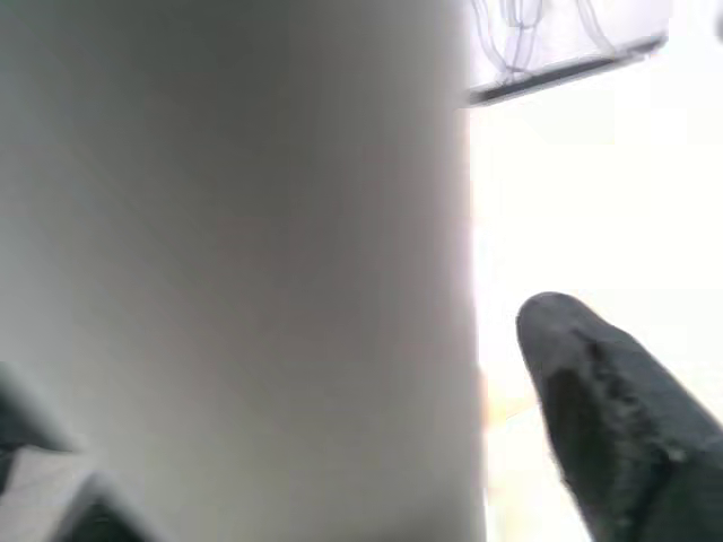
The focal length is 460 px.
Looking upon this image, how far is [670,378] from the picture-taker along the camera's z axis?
6.7cm
